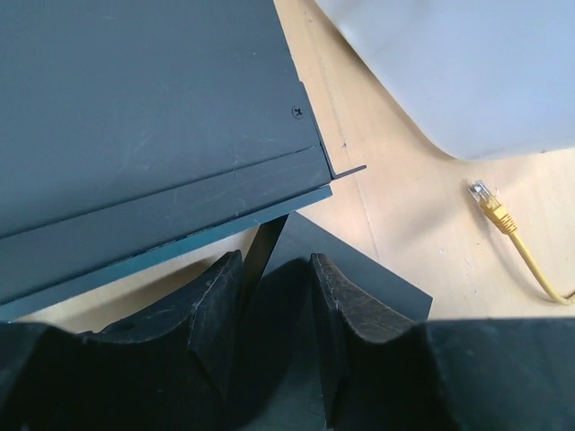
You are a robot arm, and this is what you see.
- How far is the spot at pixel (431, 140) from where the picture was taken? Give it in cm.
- approx. 22.4 cm
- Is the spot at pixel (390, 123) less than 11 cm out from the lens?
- no
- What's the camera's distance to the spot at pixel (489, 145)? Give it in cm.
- approx. 20.4 cm
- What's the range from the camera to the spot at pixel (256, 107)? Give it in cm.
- approx. 12.4 cm
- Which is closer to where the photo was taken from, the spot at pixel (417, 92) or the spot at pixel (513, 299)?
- the spot at pixel (417, 92)
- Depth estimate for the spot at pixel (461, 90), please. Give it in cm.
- approx. 17.6 cm
